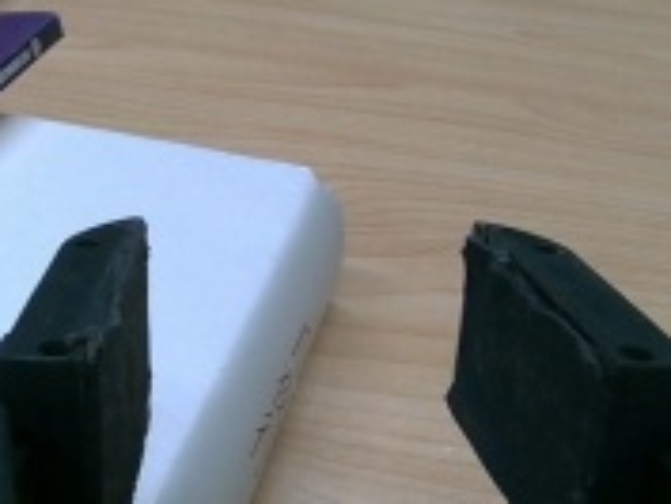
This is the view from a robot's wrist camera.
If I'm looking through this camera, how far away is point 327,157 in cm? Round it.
27 cm.
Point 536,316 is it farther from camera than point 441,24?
No.
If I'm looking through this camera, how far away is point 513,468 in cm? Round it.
9 cm.
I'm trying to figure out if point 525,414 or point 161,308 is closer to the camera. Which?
Point 525,414.
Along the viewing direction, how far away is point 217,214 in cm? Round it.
18 cm.
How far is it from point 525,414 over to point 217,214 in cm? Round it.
10 cm.
